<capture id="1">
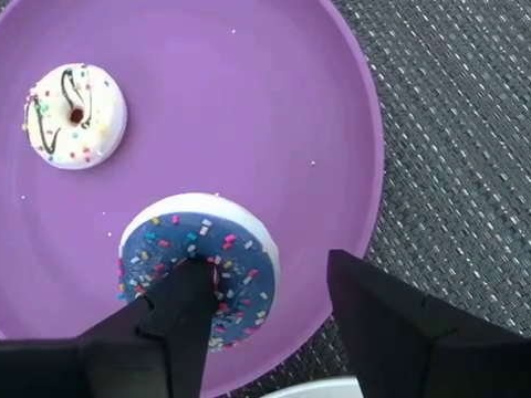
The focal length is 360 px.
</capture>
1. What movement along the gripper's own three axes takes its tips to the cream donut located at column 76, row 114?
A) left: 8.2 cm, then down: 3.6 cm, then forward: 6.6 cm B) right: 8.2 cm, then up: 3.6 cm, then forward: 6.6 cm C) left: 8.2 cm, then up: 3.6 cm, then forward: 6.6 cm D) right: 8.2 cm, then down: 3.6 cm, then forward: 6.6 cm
C) left: 8.2 cm, then up: 3.6 cm, then forward: 6.6 cm
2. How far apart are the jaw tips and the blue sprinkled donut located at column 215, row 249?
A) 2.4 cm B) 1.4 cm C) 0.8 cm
A) 2.4 cm
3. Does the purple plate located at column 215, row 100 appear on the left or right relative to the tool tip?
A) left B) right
A) left
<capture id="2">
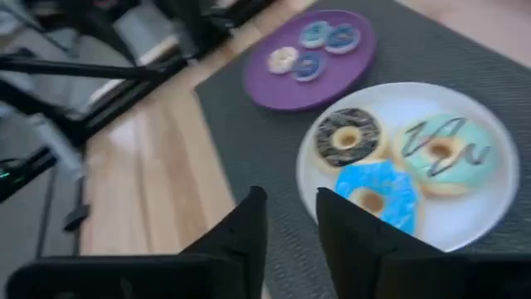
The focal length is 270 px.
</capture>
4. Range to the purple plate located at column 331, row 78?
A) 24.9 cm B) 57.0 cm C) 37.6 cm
C) 37.6 cm
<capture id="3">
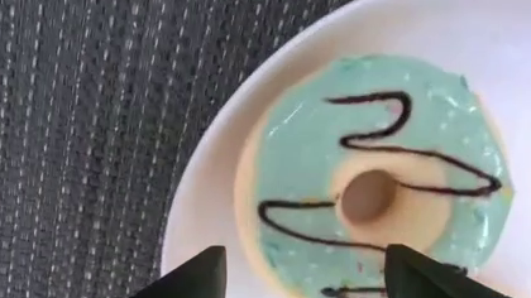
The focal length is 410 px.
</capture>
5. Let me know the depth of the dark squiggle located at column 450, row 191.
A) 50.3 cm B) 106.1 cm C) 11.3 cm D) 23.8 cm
C) 11.3 cm
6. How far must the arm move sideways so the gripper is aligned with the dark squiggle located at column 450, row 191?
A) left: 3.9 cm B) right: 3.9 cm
B) right: 3.9 cm
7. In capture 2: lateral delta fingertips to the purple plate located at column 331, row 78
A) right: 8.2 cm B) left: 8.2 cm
A) right: 8.2 cm
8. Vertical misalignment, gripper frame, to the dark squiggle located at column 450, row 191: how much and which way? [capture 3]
up: 1.8 cm
